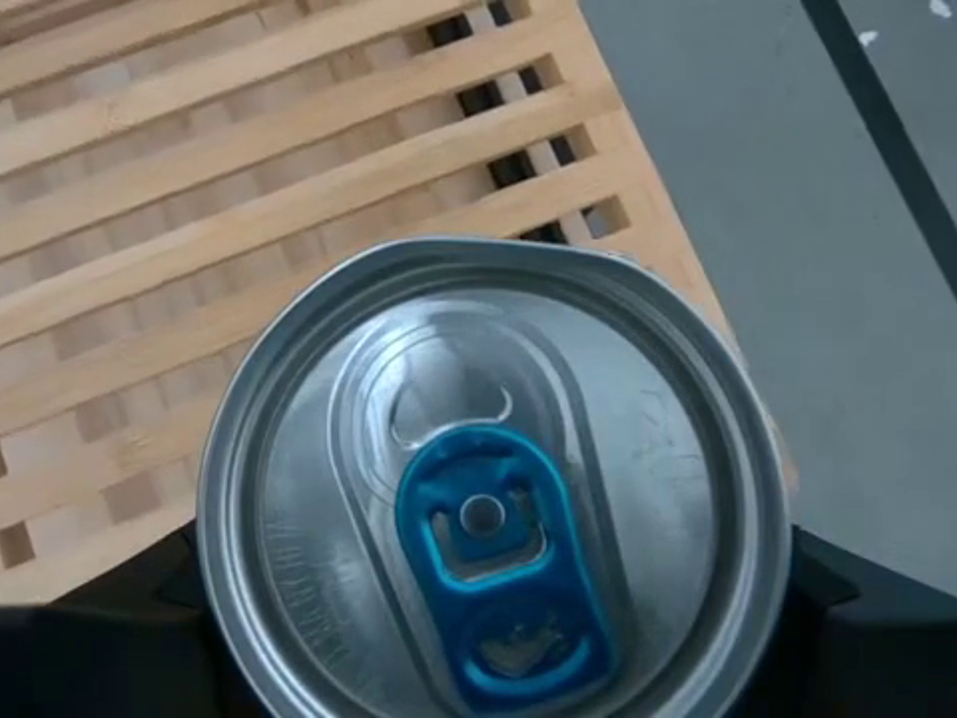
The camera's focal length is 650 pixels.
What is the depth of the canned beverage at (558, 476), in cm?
5.8
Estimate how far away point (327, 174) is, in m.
0.217
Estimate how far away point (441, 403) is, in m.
0.062
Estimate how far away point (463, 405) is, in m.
0.062
